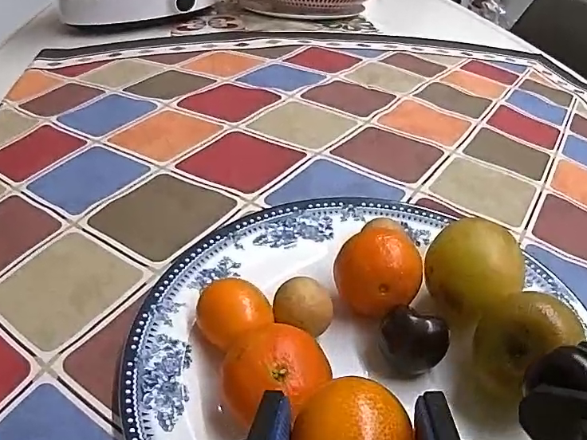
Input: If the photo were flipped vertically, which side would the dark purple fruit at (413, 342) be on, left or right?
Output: right
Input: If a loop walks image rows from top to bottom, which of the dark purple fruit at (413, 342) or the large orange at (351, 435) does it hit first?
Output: the dark purple fruit
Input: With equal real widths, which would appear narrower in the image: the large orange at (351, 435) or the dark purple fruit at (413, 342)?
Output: the dark purple fruit
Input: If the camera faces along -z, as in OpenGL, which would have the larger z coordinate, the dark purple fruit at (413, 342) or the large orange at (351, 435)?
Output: the large orange
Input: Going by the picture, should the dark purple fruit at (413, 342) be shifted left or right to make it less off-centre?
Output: left
